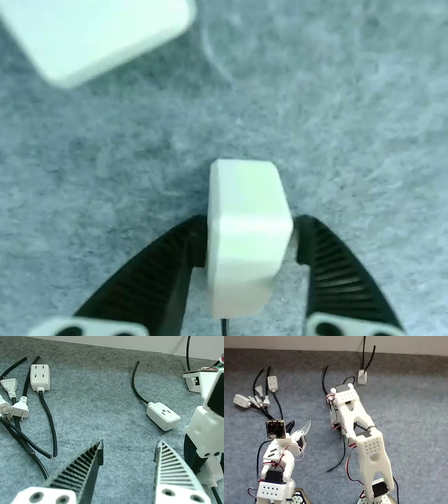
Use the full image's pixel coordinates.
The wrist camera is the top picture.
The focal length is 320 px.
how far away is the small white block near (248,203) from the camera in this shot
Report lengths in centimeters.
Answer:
9.0cm, roughly.
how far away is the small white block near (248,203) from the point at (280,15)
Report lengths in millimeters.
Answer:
approx 48mm
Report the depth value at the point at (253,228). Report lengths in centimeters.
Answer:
The depth is 8.7cm.
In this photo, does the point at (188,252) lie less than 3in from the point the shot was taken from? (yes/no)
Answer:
no
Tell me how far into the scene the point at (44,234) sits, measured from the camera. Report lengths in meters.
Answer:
0.118m, roughly.
